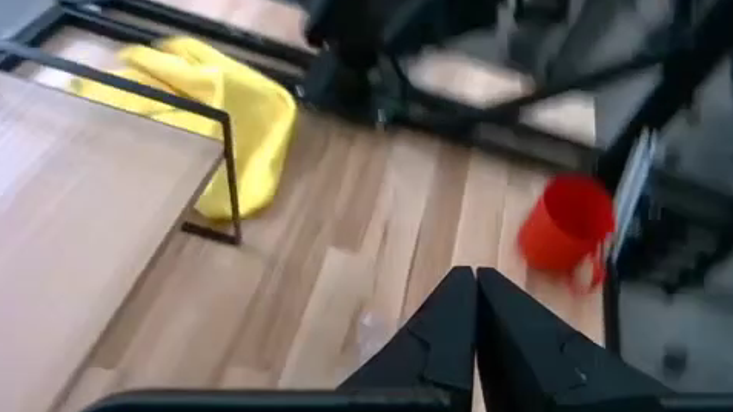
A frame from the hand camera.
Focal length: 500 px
Question: how wide the red mug at column 558, row 239 is?
Answer: Around 81mm

Question: What is the distance between the camera and the red mug at column 558, row 239?
Answer: Around 511mm

